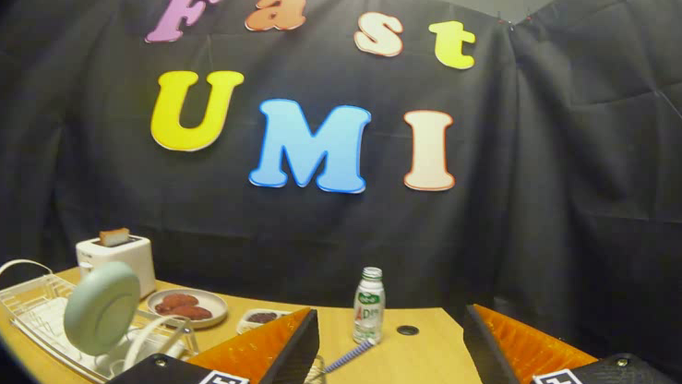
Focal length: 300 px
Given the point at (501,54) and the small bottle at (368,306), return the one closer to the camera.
the small bottle at (368,306)
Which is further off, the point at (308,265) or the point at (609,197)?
the point at (308,265)
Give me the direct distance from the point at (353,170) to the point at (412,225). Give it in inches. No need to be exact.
11 inches
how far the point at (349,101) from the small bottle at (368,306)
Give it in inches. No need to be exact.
28 inches
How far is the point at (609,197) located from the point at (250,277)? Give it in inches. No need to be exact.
42 inches
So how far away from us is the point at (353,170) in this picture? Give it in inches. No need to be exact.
37 inches
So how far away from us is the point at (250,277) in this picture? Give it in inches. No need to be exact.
34 inches
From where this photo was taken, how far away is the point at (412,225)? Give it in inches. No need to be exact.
37 inches
